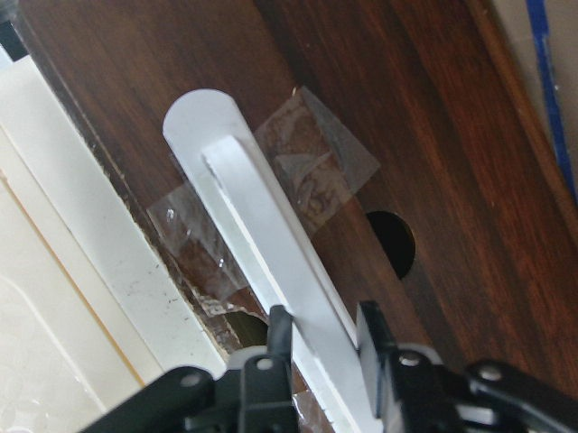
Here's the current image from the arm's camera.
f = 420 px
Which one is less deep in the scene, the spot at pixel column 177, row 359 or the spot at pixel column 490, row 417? spot at pixel column 490, row 417
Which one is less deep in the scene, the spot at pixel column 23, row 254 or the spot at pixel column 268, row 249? spot at pixel column 268, row 249
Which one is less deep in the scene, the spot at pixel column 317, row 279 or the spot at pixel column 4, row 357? spot at pixel column 317, row 279
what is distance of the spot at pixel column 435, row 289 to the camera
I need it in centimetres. 21.8
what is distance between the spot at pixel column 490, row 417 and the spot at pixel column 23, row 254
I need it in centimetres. 19.4
